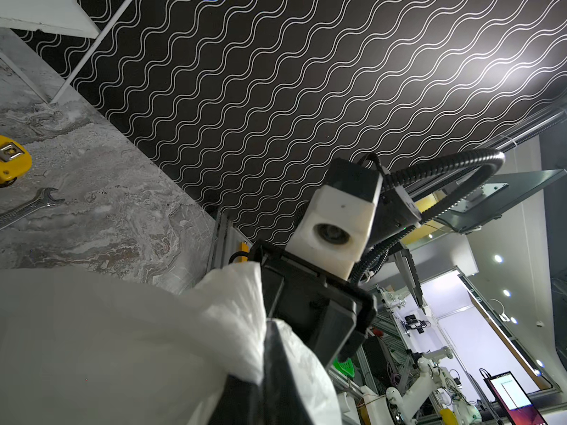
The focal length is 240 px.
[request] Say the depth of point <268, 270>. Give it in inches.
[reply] 6.7 in
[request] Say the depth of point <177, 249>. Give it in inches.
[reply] 19.5 in
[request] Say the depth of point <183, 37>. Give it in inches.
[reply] 18.0 in
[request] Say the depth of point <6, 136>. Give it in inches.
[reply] 11.9 in
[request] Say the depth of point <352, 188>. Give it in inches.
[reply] 5.1 in
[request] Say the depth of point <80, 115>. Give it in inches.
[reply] 16.9 in
